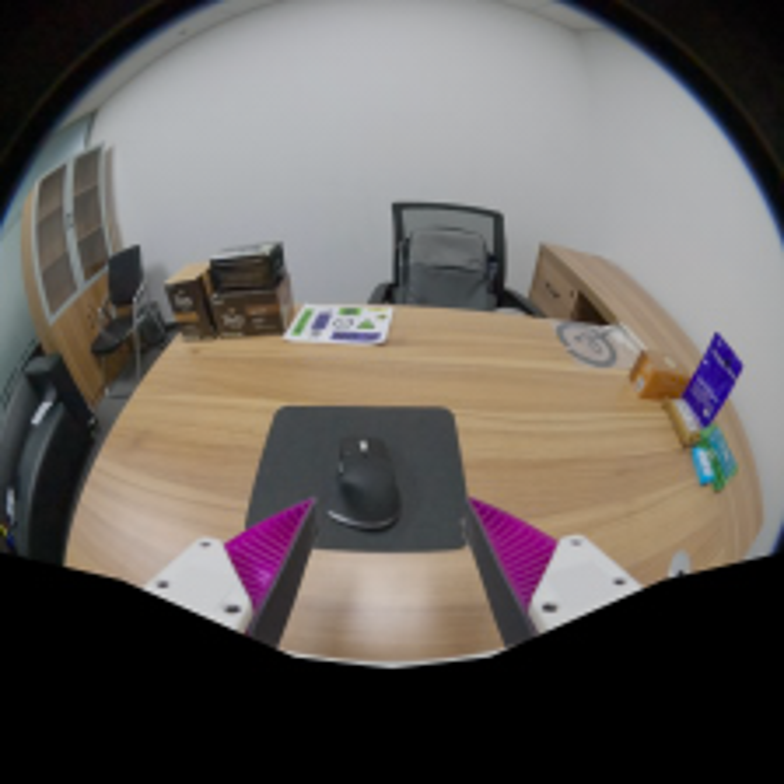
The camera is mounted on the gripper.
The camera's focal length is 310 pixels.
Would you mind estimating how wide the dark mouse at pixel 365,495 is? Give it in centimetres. Around 5.9 centimetres
